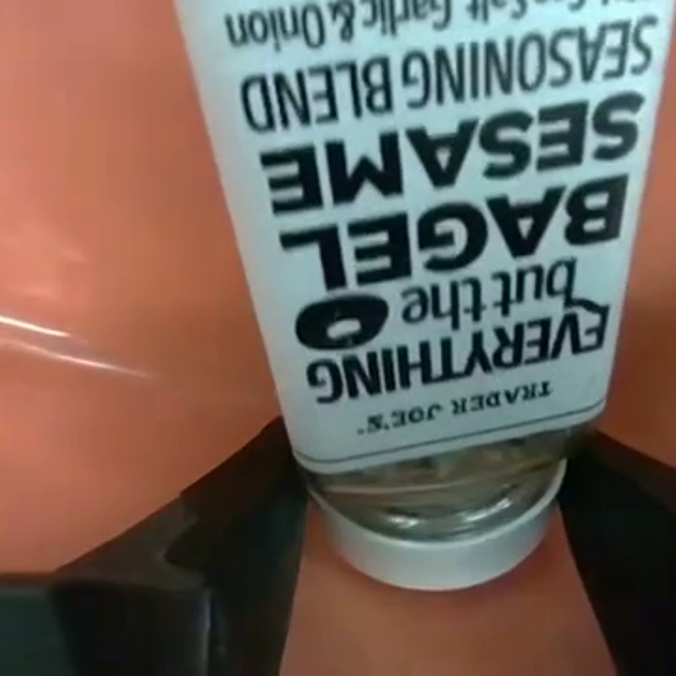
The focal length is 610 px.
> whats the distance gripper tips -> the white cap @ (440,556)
2.1 centimeters away.
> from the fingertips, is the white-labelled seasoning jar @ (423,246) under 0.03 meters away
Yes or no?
No
